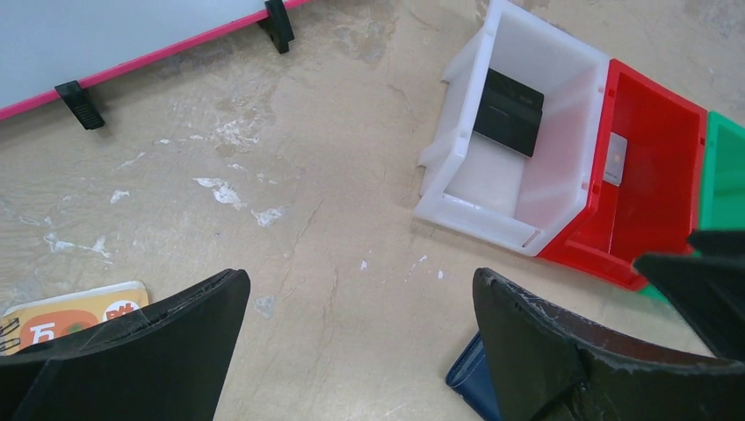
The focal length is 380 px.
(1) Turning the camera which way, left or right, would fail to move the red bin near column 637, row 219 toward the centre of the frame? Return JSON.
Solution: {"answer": "left"}
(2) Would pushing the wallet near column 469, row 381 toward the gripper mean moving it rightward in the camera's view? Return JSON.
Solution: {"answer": "no"}
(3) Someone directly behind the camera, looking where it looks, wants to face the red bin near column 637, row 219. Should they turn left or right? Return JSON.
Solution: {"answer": "right"}
